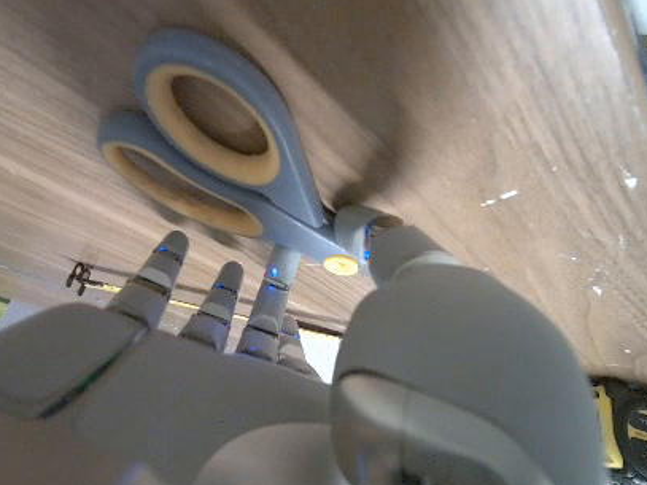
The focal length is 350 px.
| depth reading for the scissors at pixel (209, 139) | 116 mm |
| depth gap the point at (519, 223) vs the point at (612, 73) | 51 mm |
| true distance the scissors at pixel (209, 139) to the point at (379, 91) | 55 mm |
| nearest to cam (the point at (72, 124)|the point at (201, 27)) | the point at (201, 27) |
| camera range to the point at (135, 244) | 233 mm |
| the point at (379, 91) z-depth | 100 mm |
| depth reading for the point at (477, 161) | 115 mm |
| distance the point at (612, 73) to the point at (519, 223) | 59 mm |
